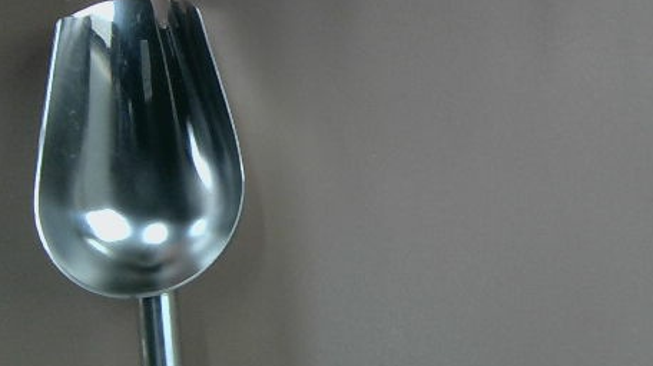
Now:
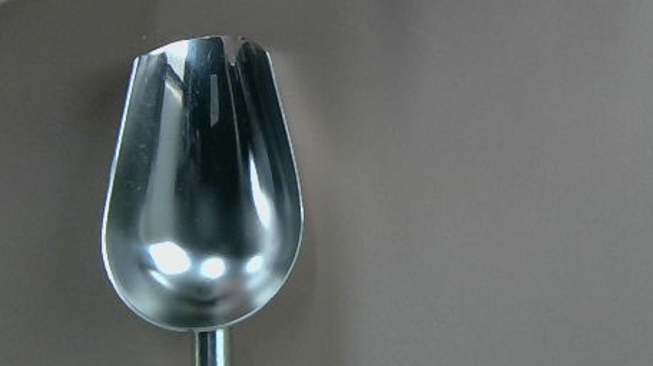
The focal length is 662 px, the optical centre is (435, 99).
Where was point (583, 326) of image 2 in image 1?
[536, 271]
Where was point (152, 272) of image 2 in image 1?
[90, 240]
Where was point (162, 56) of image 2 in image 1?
[87, 18]
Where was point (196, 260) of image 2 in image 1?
[137, 227]
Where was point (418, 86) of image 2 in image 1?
[360, 39]
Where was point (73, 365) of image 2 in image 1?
[19, 340]
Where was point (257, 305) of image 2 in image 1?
[201, 267]
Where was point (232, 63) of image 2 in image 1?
[163, 25]
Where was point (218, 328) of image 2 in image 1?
[162, 292]
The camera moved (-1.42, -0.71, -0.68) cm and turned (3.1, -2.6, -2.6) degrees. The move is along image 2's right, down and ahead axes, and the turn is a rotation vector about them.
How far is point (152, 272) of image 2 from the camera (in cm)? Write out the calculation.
Same point in image 1: (90, 240)
Lens distortion: small
With the camera's turn undone = (90, 240) rotated by (-3.1, 2.6, 2.6) degrees = (117, 259)
Shift in x = 117 − 152 = -35 px
Pixels from centre = 117 − 435 = -318 px
Depth = (focal length × move right − pixels from centre × move ahead) / shift = (662 × (-1.42) − (-318) × (-0.68)) / (-35) = (-940.04 − 216.24) / (-35) = -1156.28 / (-35) = 33.0 cm
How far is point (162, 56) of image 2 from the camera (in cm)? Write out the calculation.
Same point in image 1: (87, 18)
Lens distortion: small
With the camera's turn undone = (87, 18) rotated by (-3.1, 2.6, 2.6) degrees = (129, 41)
Shift in x = 129 − 162 = -33 px
Pixels from centre = 129 − 435 = -306 px
Depth = (focal length × move right − pixels from centre × move ahead) / shift = (662 × (-1.42) − (-306) × (-0.68)) / (-33) = (-940.04 − 208.08) / (-33) = -1148.12 / (-33) = 34.8 cm
